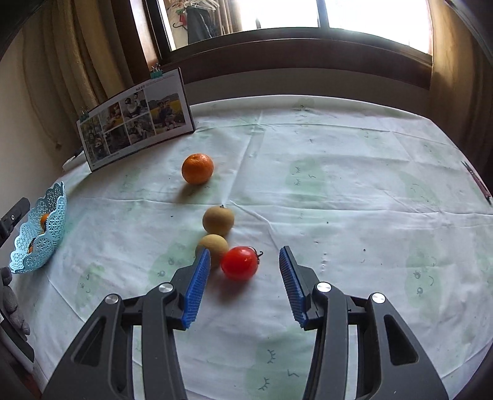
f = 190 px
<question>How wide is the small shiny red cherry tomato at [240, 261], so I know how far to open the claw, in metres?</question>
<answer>around 0.026 m</answer>
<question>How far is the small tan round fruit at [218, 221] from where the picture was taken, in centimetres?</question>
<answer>around 16.1 cm</answer>
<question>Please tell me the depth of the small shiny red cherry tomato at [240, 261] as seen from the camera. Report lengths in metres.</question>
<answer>around 0.128 m</answer>
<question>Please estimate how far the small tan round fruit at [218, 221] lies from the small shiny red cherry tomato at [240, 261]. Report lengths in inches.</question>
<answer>around 1.8 in</answer>
